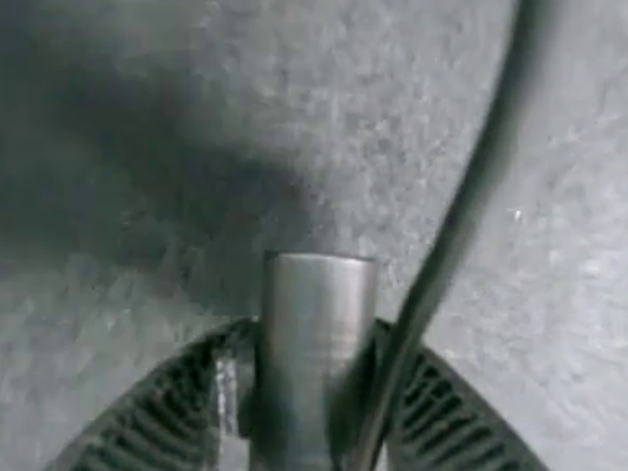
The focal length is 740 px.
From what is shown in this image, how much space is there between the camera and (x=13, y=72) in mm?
137

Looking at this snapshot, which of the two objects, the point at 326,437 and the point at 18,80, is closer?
the point at 326,437

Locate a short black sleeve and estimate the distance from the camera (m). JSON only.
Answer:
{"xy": [318, 311], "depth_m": 0.110}

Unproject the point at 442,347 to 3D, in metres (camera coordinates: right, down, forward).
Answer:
(0.026, 0.022, 0.146)

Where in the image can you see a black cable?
[502, 123]

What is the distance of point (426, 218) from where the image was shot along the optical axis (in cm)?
14.0

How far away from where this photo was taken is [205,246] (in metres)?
0.143

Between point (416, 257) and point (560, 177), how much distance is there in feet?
0.101

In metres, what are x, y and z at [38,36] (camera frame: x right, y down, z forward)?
(-0.049, -0.036, 0.135)

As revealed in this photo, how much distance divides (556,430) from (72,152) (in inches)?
4.32

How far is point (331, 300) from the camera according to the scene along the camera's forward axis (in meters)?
0.110

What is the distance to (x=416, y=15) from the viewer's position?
0.131 metres

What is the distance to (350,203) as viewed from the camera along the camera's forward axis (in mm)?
140

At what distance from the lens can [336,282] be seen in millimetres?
110

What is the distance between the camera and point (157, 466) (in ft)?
0.303

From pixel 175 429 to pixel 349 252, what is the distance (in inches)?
2.13

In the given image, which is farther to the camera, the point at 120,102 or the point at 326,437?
the point at 120,102

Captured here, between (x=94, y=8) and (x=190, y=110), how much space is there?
24 millimetres

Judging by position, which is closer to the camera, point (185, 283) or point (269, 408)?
point (269, 408)
